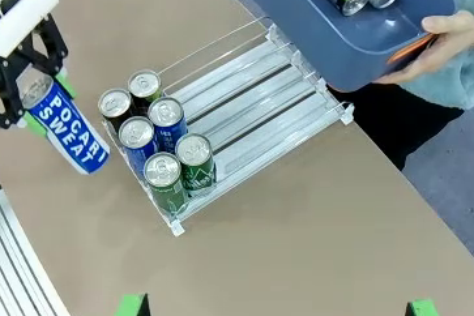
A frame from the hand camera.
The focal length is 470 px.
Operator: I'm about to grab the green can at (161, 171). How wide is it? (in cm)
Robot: About 4.6 cm.
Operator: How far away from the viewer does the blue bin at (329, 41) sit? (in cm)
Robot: About 54.7 cm.
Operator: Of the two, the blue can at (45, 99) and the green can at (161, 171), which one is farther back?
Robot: The green can.
